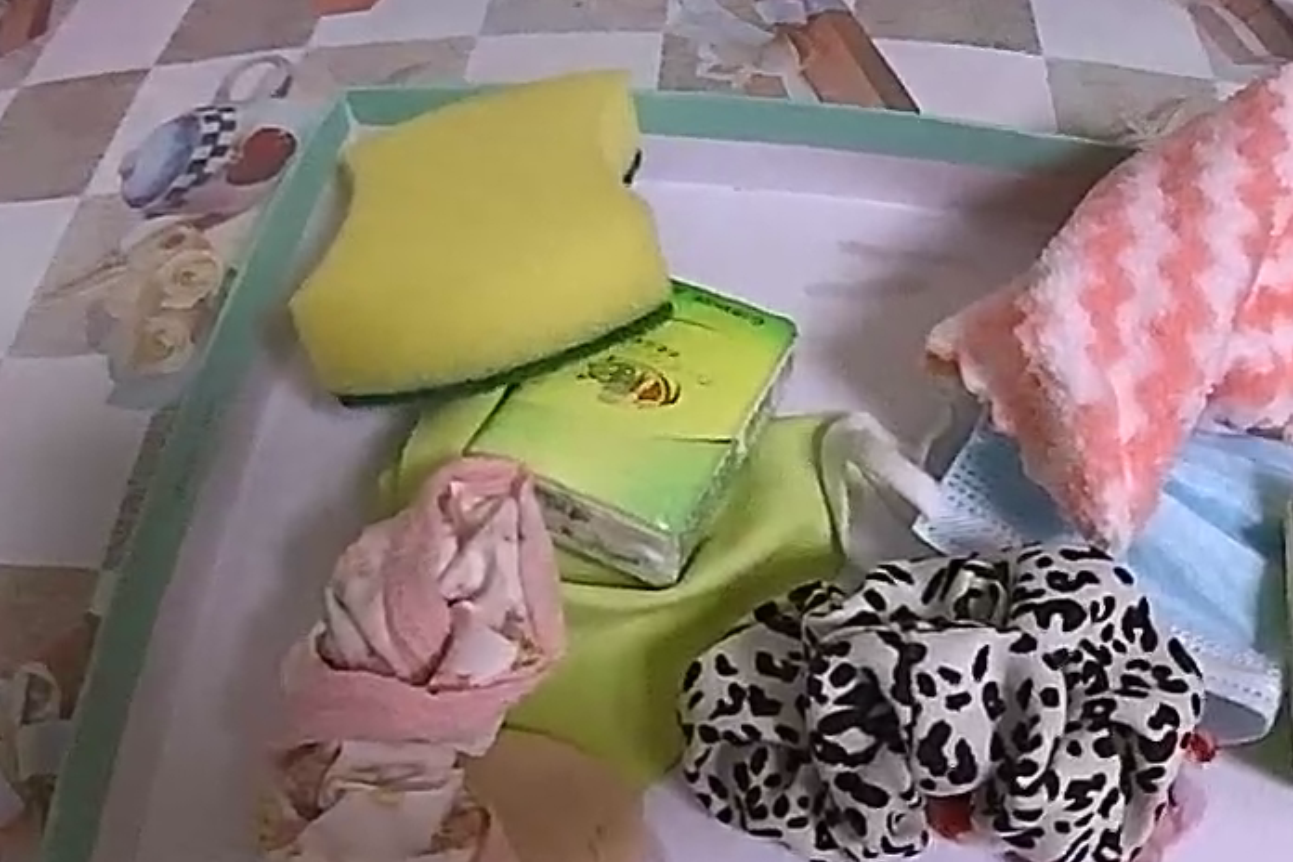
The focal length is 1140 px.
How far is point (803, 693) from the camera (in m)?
0.209
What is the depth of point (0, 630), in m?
0.235
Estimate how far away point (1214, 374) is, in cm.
21.5
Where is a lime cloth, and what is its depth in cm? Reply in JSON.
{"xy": [630, 641], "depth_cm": 22.4}
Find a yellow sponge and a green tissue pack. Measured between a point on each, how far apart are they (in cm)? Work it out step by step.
Yellow sponge: pixel (496, 238), depth ≈ 22.4 cm
Green tissue pack: pixel (630, 441), depth ≈ 22.3 cm
Gap in the image plane ≈ 5.1 cm
Depth gap = 22.4 − 22.3 = 0.1 cm
Straight-line distance = √(gap in the image plane² + depth gap²) = √(5.1² + 0.1²) = 5.1 cm
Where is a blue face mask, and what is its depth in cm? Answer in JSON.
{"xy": [1208, 558], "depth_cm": 22.6}
